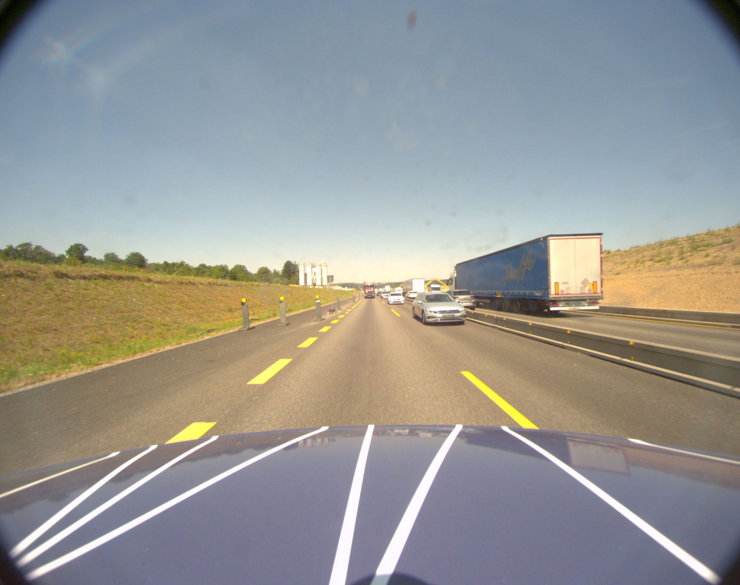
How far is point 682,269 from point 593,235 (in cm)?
3795

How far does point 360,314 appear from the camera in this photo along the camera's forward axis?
1912 cm

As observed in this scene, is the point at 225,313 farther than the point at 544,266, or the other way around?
the point at 225,313

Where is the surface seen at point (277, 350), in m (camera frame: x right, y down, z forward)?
(-2.88, 1.67, 7.91)

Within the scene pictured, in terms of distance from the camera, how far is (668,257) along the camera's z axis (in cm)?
4209

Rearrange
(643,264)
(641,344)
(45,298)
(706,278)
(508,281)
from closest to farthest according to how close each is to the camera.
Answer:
(641,344), (45,298), (508,281), (706,278), (643,264)

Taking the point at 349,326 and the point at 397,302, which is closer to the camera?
the point at 349,326

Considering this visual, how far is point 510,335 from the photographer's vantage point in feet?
28.5

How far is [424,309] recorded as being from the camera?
12.7m

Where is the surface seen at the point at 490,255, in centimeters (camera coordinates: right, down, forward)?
(848, -283, 1844)

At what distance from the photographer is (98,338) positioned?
31.1ft

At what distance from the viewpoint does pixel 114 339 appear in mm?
9893

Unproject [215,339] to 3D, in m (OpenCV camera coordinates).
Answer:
(-6.41, 1.82, 10.66)

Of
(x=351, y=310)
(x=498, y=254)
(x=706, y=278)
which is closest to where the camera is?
(x=498, y=254)

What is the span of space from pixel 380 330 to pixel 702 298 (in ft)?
126

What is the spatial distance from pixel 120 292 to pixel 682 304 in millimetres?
49278

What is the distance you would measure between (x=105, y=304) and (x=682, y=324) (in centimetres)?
2362

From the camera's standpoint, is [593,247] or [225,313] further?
[225,313]

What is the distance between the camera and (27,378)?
19.5 ft

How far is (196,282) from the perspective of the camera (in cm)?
2022

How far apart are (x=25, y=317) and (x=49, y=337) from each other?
4.01 feet

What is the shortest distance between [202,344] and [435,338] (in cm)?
864

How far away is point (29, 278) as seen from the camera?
1018cm
